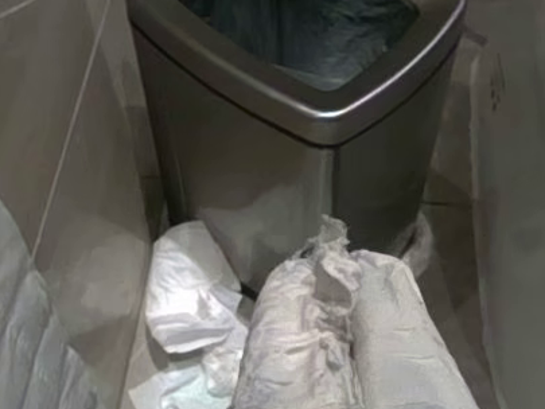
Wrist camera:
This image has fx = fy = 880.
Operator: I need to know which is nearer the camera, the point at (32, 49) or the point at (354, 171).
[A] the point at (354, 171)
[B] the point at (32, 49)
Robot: B
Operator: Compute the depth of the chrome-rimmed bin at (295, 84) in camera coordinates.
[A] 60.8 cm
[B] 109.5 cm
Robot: A
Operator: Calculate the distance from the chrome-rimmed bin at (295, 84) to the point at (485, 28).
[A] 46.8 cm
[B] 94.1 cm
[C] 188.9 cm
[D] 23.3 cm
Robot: A
